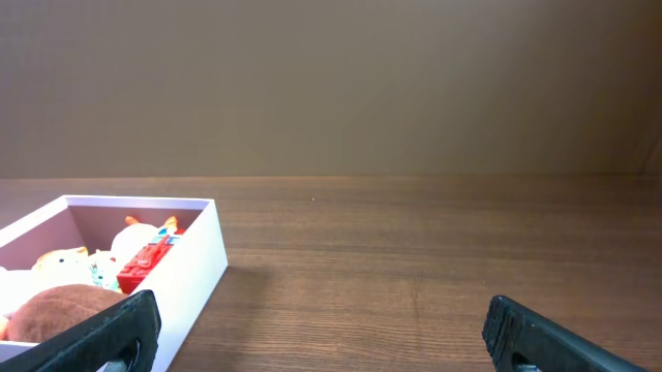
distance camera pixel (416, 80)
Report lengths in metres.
~0.552 metres

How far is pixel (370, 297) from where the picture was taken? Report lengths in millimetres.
~352 millimetres

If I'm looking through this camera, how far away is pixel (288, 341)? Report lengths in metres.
~0.305 metres

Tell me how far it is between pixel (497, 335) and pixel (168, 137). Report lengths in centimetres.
~65.4 centimetres

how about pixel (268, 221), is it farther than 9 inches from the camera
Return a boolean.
True

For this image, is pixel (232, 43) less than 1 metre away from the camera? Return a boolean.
True

